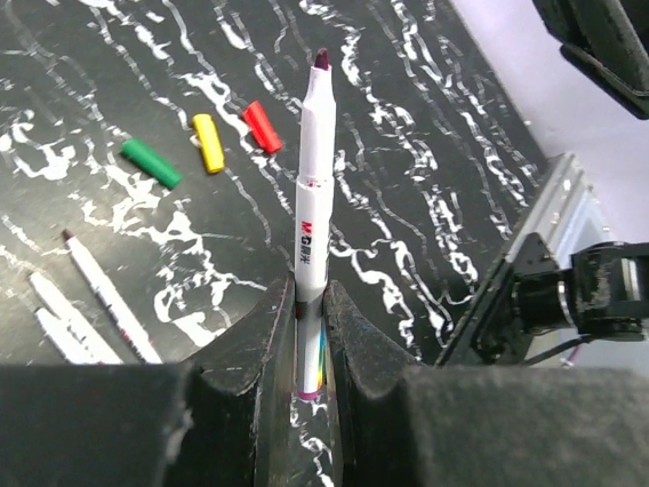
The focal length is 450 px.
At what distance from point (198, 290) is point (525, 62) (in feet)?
1.839

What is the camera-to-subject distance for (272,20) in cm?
39.4

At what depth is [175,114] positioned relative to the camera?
321mm

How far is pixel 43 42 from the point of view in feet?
0.911

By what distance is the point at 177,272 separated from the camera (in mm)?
298

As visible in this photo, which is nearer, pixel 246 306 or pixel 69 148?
pixel 69 148

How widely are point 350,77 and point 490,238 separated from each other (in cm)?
23.9

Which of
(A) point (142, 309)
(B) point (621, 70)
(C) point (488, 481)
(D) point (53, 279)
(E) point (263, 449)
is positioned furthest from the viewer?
(A) point (142, 309)

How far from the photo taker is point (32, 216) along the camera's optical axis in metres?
0.255

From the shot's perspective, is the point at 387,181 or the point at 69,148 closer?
the point at 69,148

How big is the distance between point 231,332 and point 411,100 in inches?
17.32

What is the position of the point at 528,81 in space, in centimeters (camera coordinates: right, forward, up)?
(29.0, 63.4, 22.9)

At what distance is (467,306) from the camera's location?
0.463 m

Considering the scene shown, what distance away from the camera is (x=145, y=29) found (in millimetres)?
321

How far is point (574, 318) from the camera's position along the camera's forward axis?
0.449 meters

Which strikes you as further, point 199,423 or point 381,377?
point 381,377

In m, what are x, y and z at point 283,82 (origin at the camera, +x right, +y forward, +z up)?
(-0.035, 0.386, 0.140)

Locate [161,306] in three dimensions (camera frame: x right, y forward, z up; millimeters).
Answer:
(-105, 287, -41)

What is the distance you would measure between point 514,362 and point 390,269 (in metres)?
0.192

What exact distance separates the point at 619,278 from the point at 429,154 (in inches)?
8.34

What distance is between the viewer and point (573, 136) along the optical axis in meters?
0.649

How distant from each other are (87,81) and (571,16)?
0.282 metres

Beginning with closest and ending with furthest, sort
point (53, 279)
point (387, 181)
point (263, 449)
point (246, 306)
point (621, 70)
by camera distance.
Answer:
point (263, 449) < point (621, 70) < point (53, 279) < point (246, 306) < point (387, 181)
